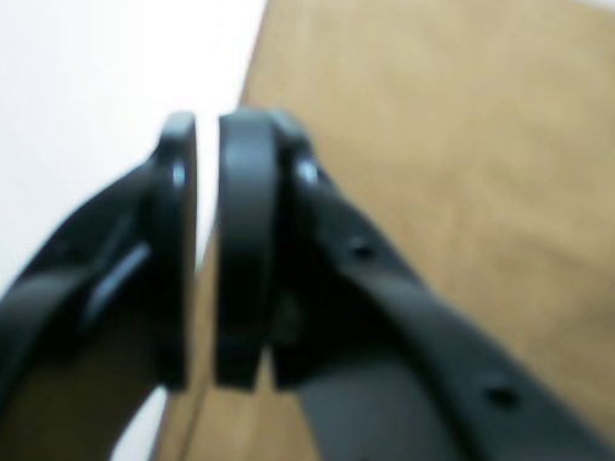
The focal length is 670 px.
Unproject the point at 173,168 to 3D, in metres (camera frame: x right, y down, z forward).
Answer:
(-0.020, -0.009, 0.098)

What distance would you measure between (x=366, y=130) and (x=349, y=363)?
185 millimetres

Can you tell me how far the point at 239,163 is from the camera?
10.0 cm

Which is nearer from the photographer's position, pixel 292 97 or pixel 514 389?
pixel 514 389

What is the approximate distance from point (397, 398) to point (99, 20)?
0.22 metres

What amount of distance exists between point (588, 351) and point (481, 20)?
0.14 m

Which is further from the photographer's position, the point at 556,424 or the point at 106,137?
the point at 106,137

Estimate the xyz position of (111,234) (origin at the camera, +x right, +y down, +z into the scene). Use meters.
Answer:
(-0.026, 0.000, 0.086)

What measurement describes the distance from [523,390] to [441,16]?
243 millimetres

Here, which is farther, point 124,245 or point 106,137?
point 106,137

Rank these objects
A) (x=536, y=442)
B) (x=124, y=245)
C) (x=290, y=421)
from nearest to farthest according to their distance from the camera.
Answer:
(x=536, y=442) < (x=124, y=245) < (x=290, y=421)

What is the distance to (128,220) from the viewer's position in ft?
0.29

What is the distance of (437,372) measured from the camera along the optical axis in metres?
0.07

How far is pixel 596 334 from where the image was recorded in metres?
0.26

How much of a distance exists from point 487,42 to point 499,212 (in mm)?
75

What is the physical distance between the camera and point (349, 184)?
0.827 feet

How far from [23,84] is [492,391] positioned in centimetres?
22.0

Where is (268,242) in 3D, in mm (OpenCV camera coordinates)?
(-6, 2, 99)

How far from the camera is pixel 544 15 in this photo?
0.967ft

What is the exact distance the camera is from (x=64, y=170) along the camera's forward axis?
0.757 ft

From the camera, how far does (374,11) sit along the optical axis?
277 millimetres

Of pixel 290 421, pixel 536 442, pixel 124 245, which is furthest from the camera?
pixel 290 421

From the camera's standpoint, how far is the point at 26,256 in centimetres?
22.0
